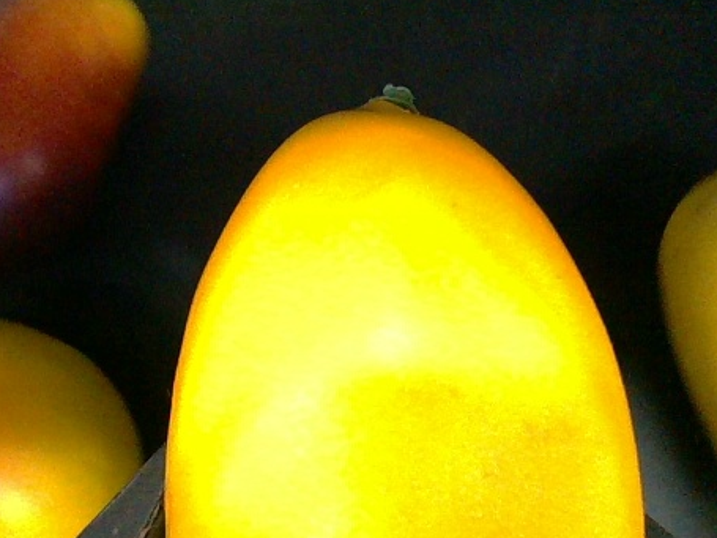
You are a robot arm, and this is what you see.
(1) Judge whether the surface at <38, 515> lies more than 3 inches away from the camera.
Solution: yep
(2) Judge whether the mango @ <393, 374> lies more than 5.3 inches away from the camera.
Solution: nope
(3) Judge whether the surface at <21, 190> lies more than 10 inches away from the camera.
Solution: nope
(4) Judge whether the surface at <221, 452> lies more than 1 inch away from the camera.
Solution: yep
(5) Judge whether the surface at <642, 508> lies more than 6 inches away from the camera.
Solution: nope
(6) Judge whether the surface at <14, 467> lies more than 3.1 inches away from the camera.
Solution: yep
